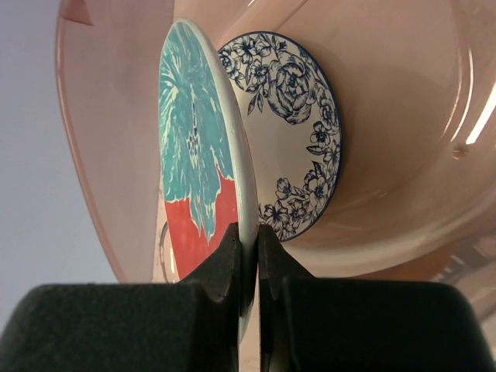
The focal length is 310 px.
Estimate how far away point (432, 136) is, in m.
0.223
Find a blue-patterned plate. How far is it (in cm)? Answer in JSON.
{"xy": [287, 101], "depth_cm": 29.8}
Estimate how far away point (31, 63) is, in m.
0.355
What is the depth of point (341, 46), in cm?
26.1
